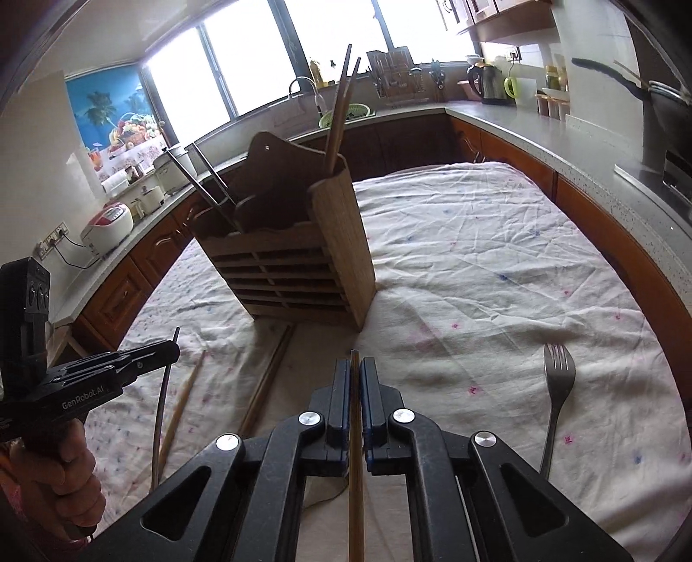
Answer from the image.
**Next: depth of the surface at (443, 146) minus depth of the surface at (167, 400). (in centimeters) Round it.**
87 centimeters farther.

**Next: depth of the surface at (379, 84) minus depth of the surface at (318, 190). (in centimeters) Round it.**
104 centimeters farther.

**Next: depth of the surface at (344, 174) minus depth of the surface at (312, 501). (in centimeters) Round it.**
5 centimeters farther.

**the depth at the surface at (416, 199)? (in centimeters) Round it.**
41 centimeters, roughly.

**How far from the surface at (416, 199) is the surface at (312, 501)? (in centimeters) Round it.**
Around 42 centimeters, point to point.

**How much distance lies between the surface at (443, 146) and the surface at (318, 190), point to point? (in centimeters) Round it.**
approx 125 centimeters

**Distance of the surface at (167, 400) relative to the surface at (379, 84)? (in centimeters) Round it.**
174 centimeters

